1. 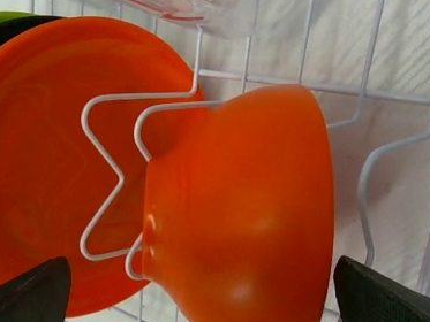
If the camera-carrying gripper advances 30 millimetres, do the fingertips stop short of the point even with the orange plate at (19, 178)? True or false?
True.
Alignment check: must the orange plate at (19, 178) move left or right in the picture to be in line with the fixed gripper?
Right.
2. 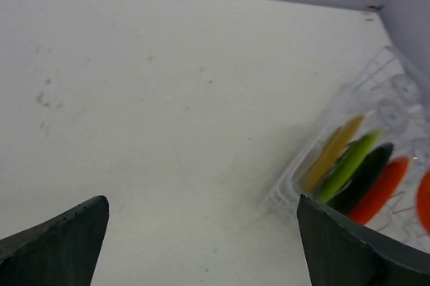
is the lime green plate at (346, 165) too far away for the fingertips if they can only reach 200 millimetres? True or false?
True.
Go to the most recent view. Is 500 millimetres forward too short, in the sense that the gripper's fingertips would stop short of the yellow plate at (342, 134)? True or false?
False.
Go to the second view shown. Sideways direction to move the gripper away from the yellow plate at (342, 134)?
Left.
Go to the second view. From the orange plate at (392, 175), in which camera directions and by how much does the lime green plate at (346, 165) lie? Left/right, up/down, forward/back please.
Left: 65 millimetres, up: 14 millimetres, back: 1 millimetre.
